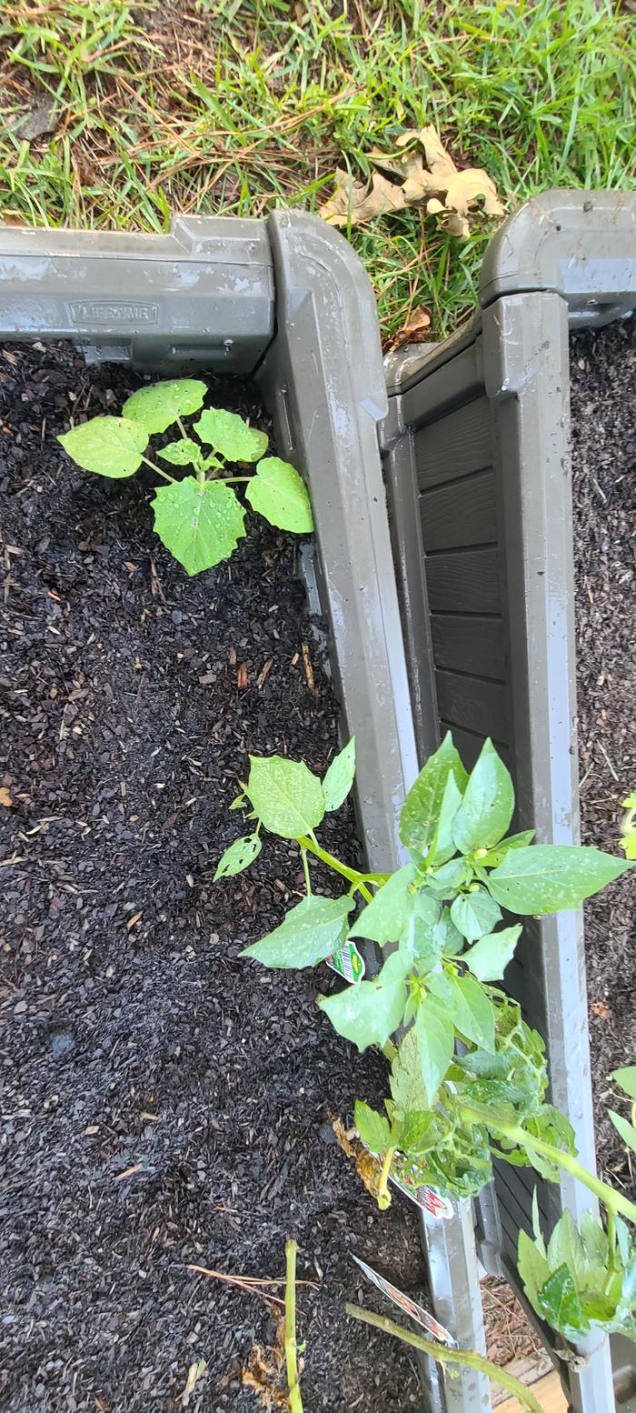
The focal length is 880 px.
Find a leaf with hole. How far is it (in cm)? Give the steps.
Location: (198, 522)
Edge pixels: (173, 486), (225, 558)
Size in pixels = sqrt((225 - 173)**2 + (558 - 486)**2) = 89 px
Physical size ~ 6.7 cm
Depth = focal length * physical size / size in pixels = 880 * 6.7 / 89 = 66.2 cm
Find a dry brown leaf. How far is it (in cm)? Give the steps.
Location: (361, 199)
Edge pixels: (320, 208), (403, 193)
Size in pixels = sqrt((403 - 320)**2 + (208 - 193)**2) = 84 px
Physical size ~ 8.9 cm
Depth = focal length * physical size / size in pixels = 880 * 8.9 / 84 = 93.2 cm
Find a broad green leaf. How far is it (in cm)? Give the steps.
Location: (434, 1043)
Edge pixels: (429, 992), (434, 1102)
Size in pixels = sqrt((434 - 429)**2 + (1102 - 992)**2) = 110 px
Physical size ~ 7.0 cm
Depth = focal length * physical size / size in pixels = 880 * 7.0 / 110 = 56.0 cm
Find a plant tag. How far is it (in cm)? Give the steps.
Location: (407, 1305)
Edge pixels: (353, 1257), (455, 1347)
Size in pixels = sqrt((455 - 353)**2 + (1347 - 1257)**2) = 136 px
Physical size ~ 12.4 cm
Depth = focal length * physical size / size in pixels = 880 * 12.4 / 136 = 80.2 cm
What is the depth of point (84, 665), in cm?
74.4
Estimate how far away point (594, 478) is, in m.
0.88
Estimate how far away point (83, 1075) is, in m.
0.80
